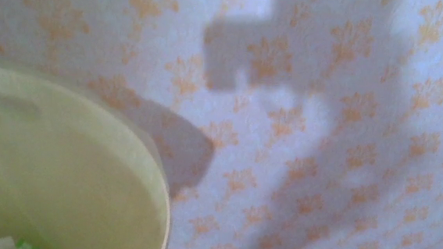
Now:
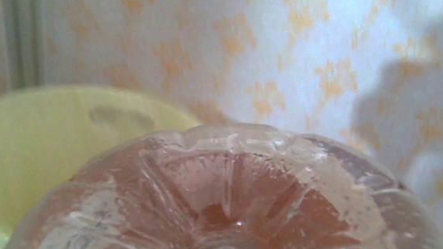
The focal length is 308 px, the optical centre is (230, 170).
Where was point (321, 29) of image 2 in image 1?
out of view
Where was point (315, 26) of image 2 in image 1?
out of view
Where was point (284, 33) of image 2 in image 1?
out of view
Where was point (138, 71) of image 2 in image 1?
[0, 29]
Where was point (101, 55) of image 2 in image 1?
out of view
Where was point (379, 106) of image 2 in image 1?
[310, 89]
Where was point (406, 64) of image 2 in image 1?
[341, 48]
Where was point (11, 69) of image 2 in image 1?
out of view
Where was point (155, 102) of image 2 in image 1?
[39, 83]
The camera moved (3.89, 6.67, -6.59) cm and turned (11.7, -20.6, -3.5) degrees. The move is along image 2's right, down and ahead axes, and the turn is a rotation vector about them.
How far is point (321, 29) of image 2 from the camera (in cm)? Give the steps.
Same point in image 1: out of view, so can't triangulate
Estimated depth ≈ 36.8 cm
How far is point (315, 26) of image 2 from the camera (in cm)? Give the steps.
Same point in image 1: out of view, so can't triangulate
Estimated depth ≈ 36.8 cm
